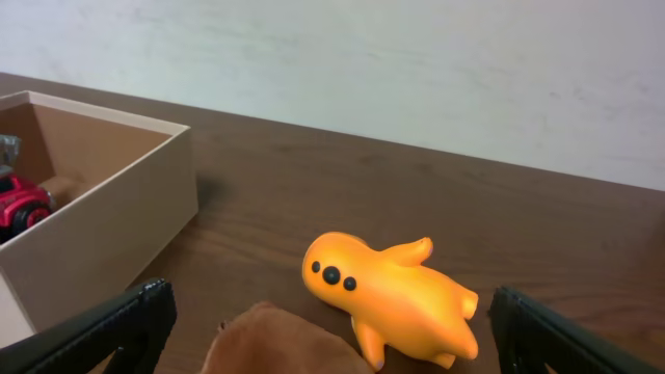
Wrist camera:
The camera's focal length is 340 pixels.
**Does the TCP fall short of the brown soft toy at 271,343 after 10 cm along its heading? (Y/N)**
N.

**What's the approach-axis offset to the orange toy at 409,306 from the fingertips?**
10.8 cm or so.

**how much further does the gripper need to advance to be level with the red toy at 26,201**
Something like 19.4 cm.

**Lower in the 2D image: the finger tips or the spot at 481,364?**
In the 2D image, the spot at 481,364 appears lower than the finger tips.

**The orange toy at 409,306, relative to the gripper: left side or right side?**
Easy: right.

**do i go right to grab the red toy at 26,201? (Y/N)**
N.

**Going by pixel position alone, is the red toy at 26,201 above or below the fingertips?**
In the shot, the red toy at 26,201 is above the fingertips.

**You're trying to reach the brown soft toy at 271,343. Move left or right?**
Should be left.

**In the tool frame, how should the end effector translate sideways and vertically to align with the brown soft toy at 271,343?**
Move the gripper 3.4 cm to the left and 9.2 cm down.

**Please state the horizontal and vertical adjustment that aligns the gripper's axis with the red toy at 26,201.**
Aligning the claw with the red toy at 26,201 in gripper coordinates takes 27.5 cm to the left and 6.7 cm down.

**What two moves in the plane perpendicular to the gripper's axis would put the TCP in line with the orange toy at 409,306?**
The alignment correction needed for the orange toy at 409,306 in the gripper frame is 5.6 cm to the right and 10.4 cm down.

